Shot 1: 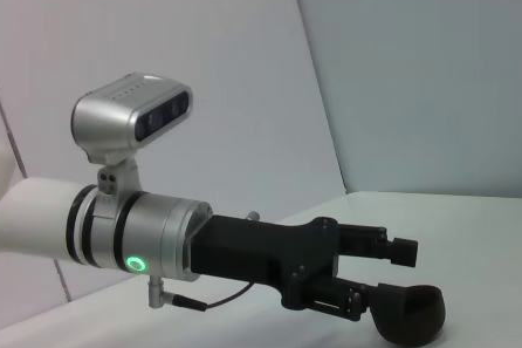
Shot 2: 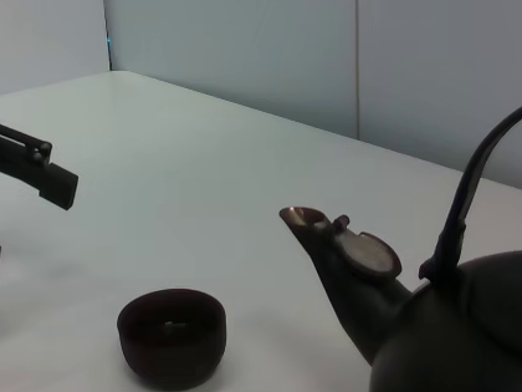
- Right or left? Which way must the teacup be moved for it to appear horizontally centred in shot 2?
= right
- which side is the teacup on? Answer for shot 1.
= right
